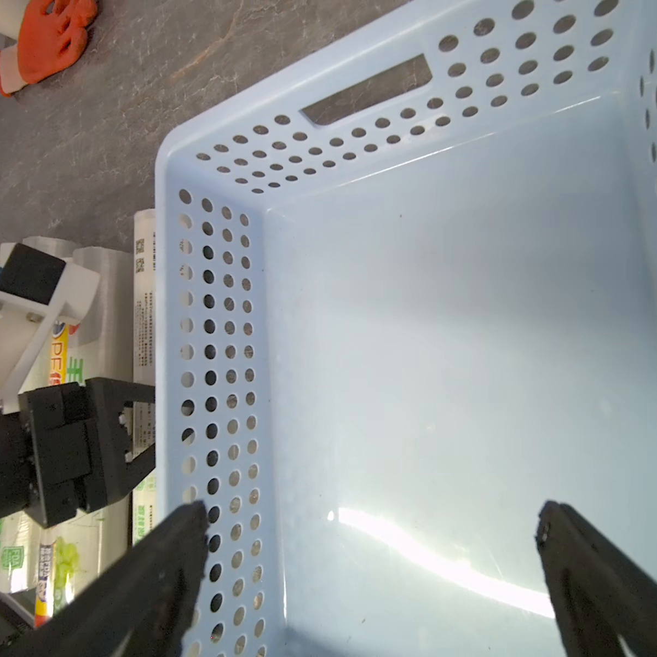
From the wrist cam's point of view, where is the bright glare at (496,589) relative to the gripper's aim, horizontally and vertically in cm?
6.7 centimetres right, then 11.5 centimetres down
What's the distance from my viewpoint to the bright glare at (496,589) in cm?
19.2 centimetres
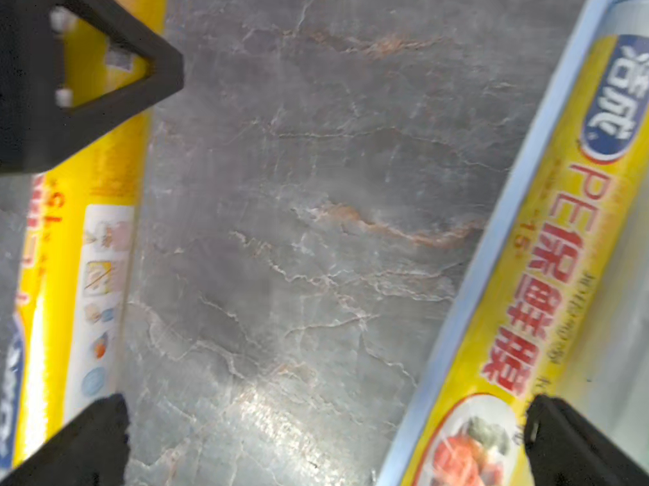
From the wrist cam's point of view, where is the stray yellow plastic wrap roll at (86,196) relative to the gripper's aim, horizontally and vertically in cm?
8.4 centimetres left, then 1.6 centimetres up
What's the distance from my viewpoint to the stray yellow plastic wrap roll at (86,196) in cm?
15.3 centimetres
